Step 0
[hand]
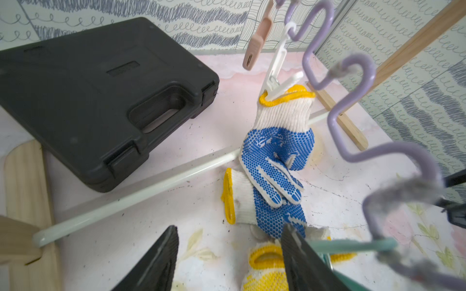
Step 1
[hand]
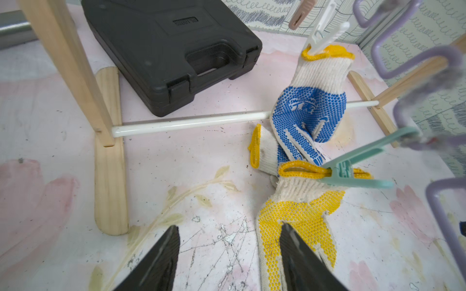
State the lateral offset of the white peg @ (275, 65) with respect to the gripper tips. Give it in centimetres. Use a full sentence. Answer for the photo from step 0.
Compared with the fingertips, the white peg @ (275, 65) sits off to the side by 4.6 cm to the right.
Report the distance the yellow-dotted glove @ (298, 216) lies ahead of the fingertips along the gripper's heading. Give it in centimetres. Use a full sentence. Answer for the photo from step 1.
The approach-axis offset between the TCP and the yellow-dotted glove @ (298, 216) is 8.7 cm.
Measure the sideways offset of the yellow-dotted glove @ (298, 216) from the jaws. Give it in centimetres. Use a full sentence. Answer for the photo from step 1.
Seen from the wrist camera, the yellow-dotted glove @ (298, 216) is offset from the fingertips by 8.9 cm to the right.
